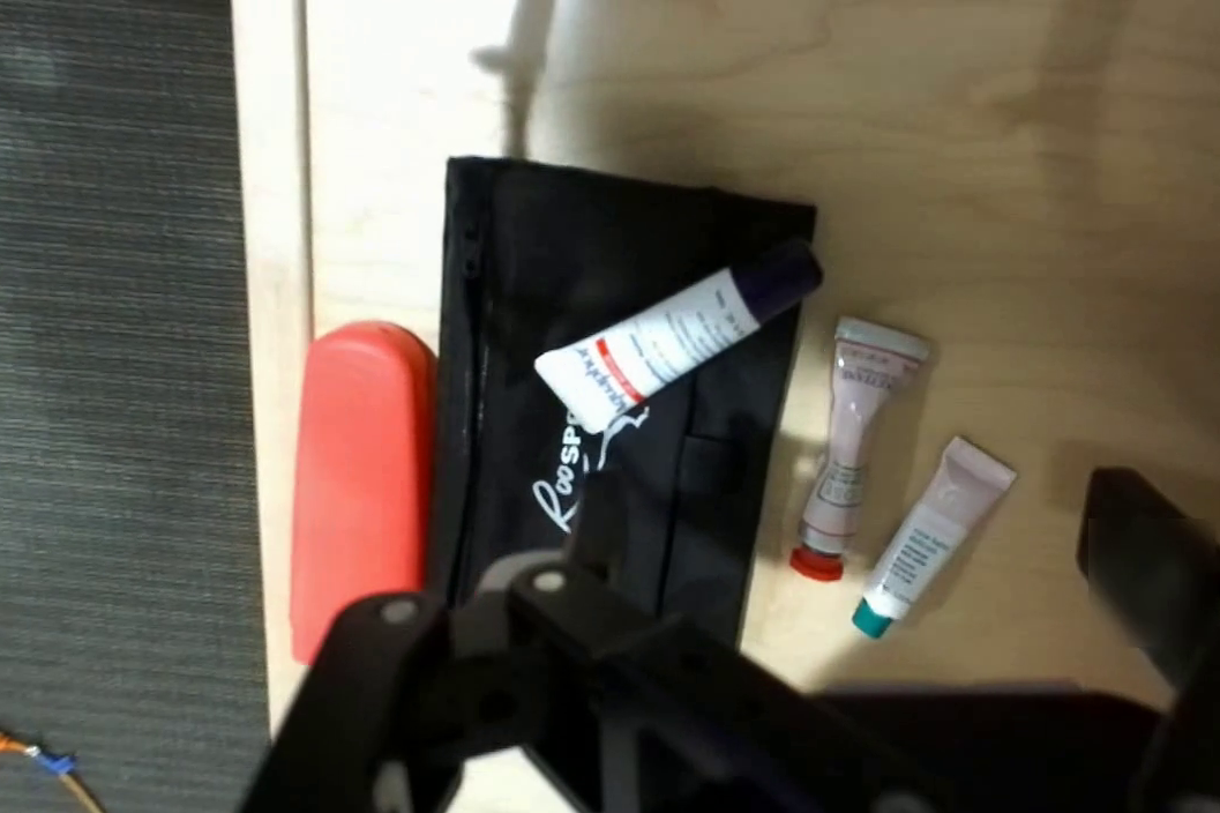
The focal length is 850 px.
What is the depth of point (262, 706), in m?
1.18
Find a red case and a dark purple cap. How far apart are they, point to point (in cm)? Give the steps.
Red case: pixel (361, 485), depth ≈ 25.6 cm
Dark purple cap: pixel (778, 281), depth ≈ 22.4 cm
Gap across the image ≈ 13.5 cm
Depth gap = 25.6 - 22.4 = 3.2 cm
Total distance = √(gap across the image² + depth gap²) = √(13.5² + 3.2²) = 13.9 cm
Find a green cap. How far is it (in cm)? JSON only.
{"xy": [872, 619], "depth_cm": 26.8}
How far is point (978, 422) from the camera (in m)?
0.26
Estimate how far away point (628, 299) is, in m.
0.24
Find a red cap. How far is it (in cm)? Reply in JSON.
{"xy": [818, 566], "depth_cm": 26.0}
